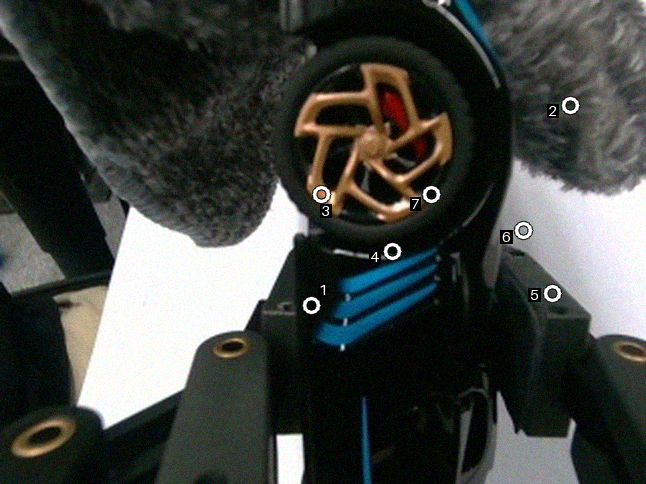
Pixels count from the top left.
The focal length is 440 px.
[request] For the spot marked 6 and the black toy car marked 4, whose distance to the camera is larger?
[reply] The spot marked 6, by depth.
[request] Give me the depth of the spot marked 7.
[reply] 2.5 inches or so.
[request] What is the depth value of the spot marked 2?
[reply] I'd estimate 3.2 inches.
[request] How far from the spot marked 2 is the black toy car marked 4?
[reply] I get 1.9 inches.
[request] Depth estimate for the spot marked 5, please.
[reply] Its depth is about 2.9 inches.
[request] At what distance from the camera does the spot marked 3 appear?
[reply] Around 2.6 inches.
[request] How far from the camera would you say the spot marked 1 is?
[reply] The spot marked 1 sits about 2.8 inches away.
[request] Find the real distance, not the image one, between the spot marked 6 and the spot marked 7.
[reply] Roughly 5.7 inches in a straight line.
